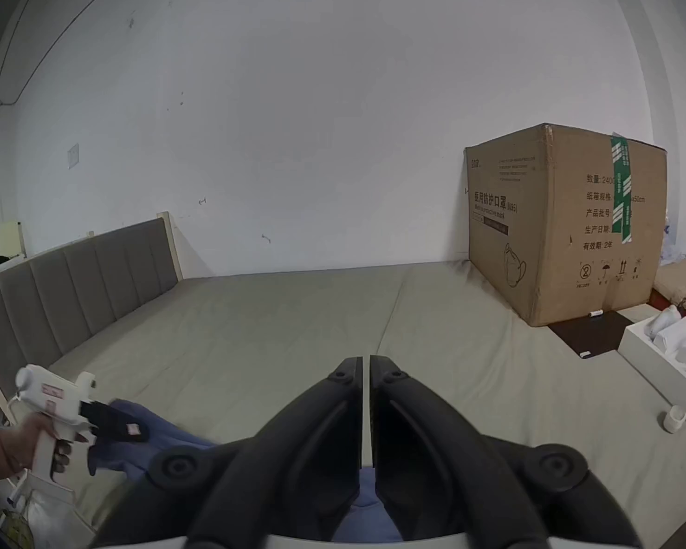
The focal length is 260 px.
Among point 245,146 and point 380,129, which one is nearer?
point 380,129

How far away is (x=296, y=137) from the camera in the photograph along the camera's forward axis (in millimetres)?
1030

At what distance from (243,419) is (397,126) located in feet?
3.633

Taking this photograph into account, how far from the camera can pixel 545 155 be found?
0.416 m

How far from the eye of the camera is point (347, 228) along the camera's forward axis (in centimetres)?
114.0

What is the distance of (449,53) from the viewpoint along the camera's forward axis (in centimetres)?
79.8

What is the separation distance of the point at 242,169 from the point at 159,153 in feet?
1.870

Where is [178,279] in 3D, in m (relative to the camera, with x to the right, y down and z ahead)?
(-0.922, 0.043, 1.307)

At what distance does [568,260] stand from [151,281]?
63.44 inches

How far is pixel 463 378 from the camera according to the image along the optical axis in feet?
1.478

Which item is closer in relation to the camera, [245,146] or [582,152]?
[582,152]

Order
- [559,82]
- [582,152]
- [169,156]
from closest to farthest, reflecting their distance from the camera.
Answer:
1. [582,152]
2. [559,82]
3. [169,156]

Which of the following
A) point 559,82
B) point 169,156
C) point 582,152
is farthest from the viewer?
point 169,156

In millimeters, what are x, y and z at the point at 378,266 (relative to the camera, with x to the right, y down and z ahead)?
(158, -35, 1150)

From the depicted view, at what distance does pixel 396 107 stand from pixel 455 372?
100.3cm

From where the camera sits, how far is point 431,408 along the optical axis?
0.071 m

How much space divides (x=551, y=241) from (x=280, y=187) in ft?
3.424

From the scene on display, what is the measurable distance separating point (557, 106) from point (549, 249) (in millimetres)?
924

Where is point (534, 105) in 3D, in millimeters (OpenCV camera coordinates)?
(849, -745, 795)

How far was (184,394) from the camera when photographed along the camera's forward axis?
0.475 m

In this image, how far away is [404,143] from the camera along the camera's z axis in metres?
0.982

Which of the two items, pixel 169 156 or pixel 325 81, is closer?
pixel 325 81

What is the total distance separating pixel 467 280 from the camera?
88.8 cm
